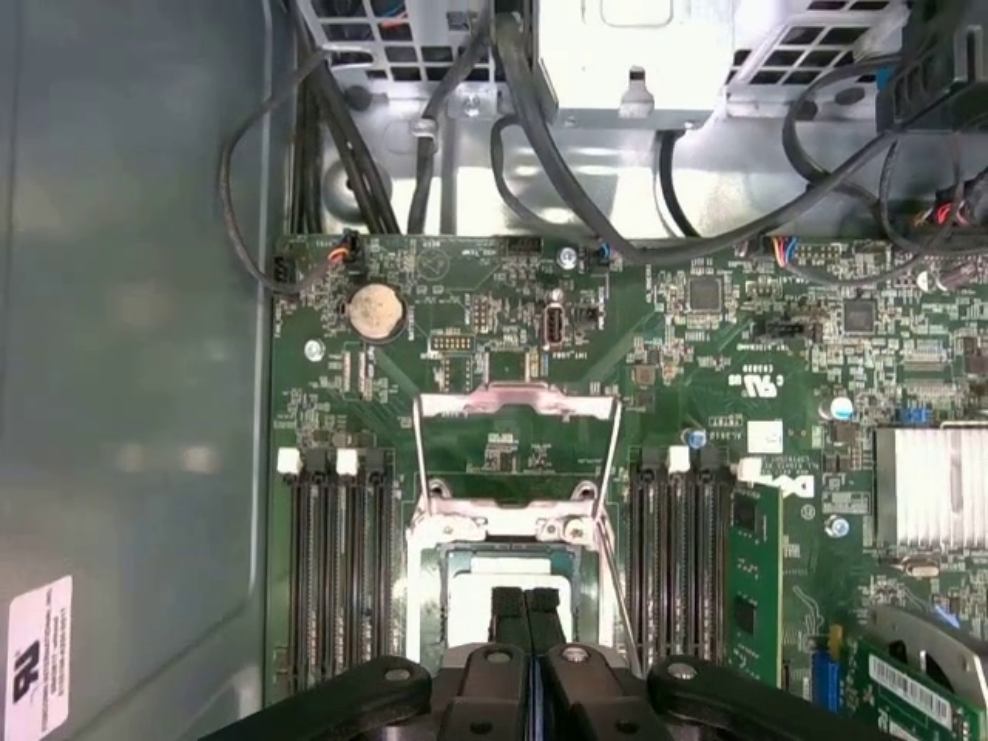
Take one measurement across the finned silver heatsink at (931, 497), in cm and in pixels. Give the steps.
Actual size: about 4.2 cm
Edge pixels: (931, 429), (931, 547)
Size in pixels = 547 - 429 = 118 px
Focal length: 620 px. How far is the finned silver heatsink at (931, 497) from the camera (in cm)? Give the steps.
Distance = focal length * actual size / size in pixels = 620 * 4.2 / 118 = 22.1 cm
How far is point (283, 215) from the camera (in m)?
0.24
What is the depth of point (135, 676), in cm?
14.9
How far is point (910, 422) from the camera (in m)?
0.22
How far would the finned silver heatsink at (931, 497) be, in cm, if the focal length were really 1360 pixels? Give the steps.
Distance = focal length * actual size / size in pixels = 1360 * 4.2 / 118 = 48.4 cm
